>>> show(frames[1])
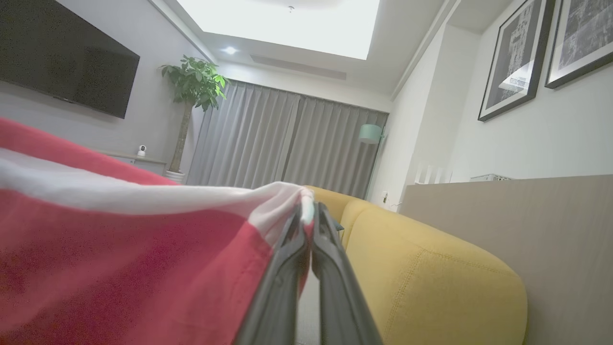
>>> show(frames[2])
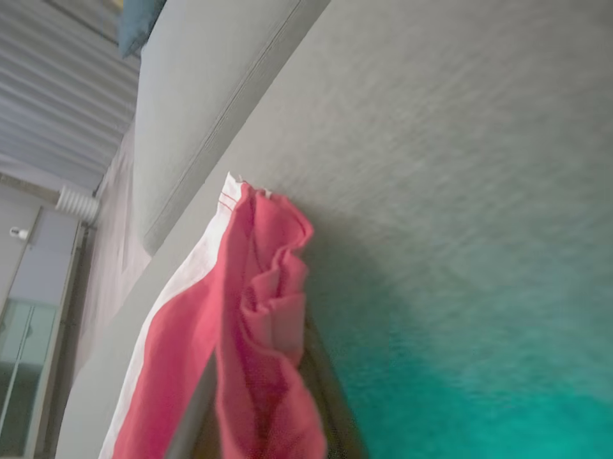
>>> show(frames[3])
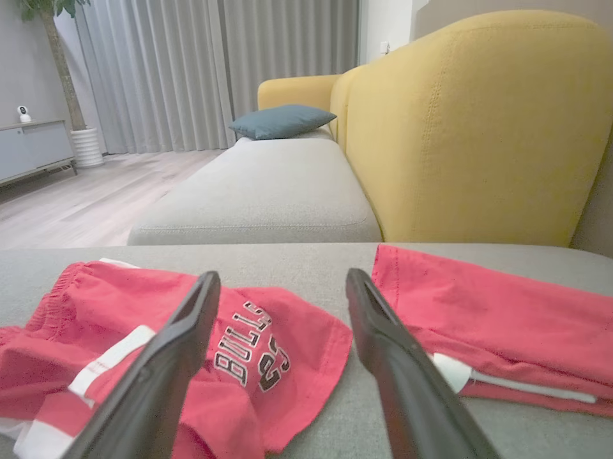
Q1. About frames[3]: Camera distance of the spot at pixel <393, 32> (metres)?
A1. 1.97 m

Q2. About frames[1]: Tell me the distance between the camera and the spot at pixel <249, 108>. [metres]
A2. 4.02 m

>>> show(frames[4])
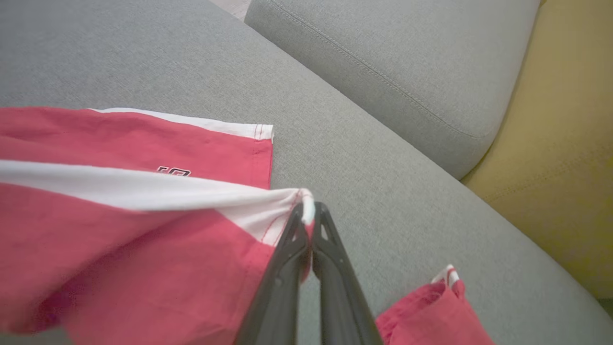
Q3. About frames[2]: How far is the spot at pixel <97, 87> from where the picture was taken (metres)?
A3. 3.02 m

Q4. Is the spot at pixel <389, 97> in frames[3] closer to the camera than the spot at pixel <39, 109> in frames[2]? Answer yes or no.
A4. yes

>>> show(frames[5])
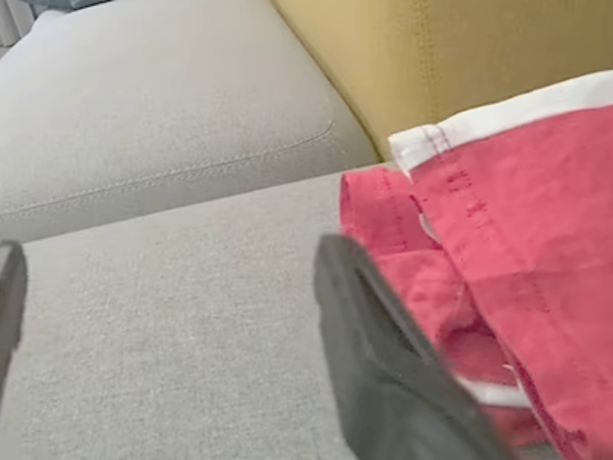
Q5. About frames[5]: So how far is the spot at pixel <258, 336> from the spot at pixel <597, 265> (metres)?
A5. 0.14 m

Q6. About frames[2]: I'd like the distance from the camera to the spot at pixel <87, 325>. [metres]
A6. 1.90 m

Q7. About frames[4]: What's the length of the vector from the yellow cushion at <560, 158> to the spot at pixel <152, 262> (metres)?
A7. 0.49 m

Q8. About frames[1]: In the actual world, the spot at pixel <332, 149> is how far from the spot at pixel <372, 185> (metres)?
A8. 0.94 m

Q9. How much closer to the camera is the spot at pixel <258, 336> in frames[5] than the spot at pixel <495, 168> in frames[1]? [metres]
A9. 0.89 m

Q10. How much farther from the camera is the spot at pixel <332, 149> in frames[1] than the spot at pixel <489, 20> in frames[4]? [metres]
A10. 3.34 m

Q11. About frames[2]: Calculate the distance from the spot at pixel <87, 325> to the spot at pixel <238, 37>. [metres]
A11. 2.21 m

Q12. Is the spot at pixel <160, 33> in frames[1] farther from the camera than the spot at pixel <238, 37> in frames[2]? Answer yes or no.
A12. yes

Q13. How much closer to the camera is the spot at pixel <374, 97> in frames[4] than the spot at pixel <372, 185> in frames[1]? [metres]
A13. 2.93 m

